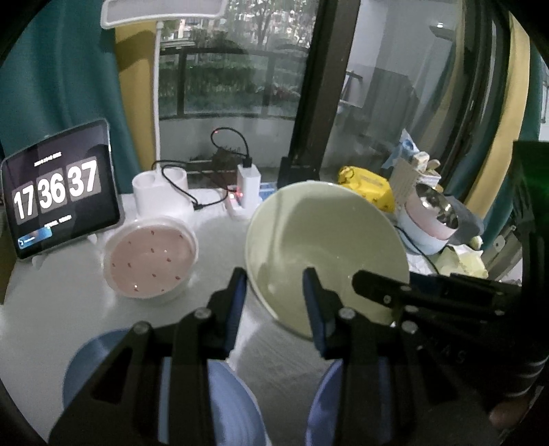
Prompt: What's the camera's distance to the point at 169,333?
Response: 7.0 cm

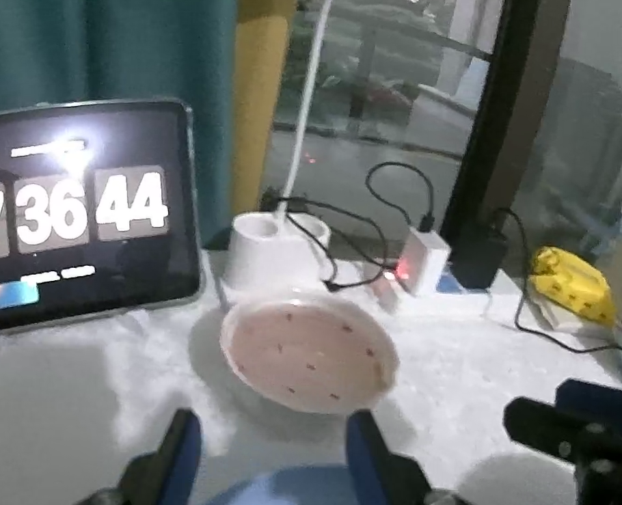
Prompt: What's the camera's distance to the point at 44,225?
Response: 28.2 cm

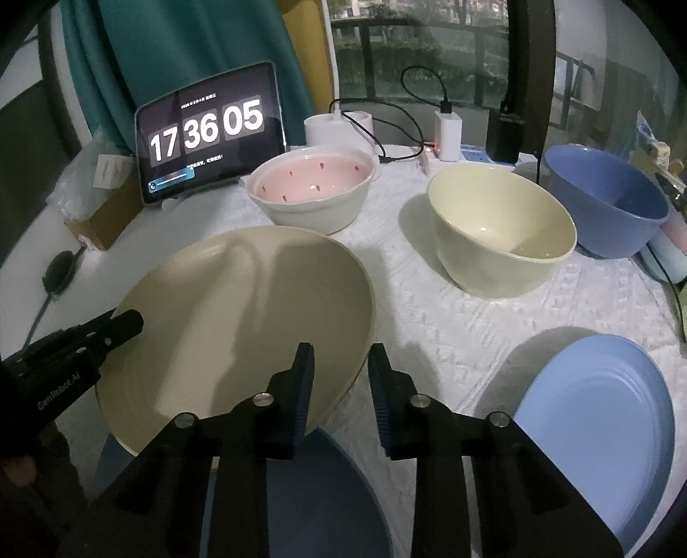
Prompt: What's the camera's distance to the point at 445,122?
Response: 25.0 cm

